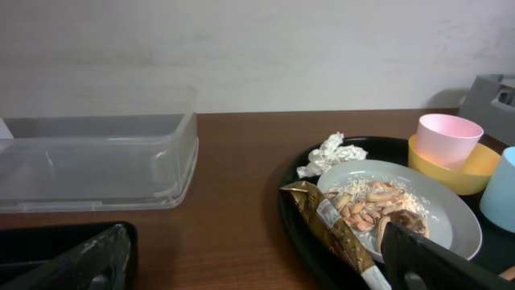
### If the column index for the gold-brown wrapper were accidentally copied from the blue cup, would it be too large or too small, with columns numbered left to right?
Too large.

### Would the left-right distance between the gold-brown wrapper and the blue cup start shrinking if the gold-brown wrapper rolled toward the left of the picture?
No.

